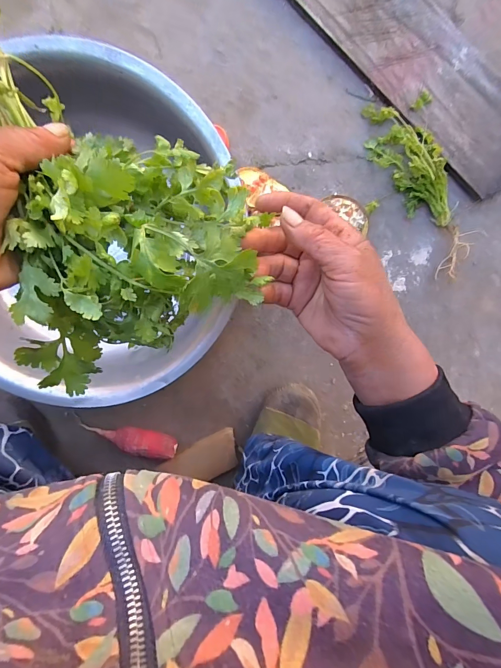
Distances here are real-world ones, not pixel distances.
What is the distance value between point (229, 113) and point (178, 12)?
13.7cm

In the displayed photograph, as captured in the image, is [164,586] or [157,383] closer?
[164,586]

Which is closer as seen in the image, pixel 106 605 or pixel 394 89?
pixel 106 605

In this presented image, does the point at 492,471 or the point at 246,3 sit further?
the point at 246,3

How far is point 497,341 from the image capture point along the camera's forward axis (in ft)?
1.59

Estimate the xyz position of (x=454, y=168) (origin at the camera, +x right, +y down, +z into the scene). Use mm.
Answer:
(252, -205, 420)

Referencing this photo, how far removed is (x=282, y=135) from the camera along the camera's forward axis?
0.42m

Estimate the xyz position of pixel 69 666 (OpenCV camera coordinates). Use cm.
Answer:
(-6.4, 11.7, 12.0)

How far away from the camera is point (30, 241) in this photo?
0.18 meters

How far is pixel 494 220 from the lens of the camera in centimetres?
45.4

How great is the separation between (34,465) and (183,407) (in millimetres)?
187

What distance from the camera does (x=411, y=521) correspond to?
0.522ft

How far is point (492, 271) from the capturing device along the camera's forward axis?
18.15 inches

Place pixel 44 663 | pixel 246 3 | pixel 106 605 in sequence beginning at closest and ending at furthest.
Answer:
1. pixel 44 663
2. pixel 106 605
3. pixel 246 3

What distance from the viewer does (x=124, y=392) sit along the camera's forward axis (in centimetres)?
36.5

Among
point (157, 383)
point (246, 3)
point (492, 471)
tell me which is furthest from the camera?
point (246, 3)

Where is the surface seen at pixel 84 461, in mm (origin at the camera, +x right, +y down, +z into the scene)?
(-239, 183, 489)

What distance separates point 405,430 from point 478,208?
0.36m

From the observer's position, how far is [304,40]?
41.1 centimetres

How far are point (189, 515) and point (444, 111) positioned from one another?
1.682 feet

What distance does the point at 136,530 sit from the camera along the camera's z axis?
5.91 inches

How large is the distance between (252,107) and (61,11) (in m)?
0.25

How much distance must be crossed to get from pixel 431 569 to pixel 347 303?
153mm
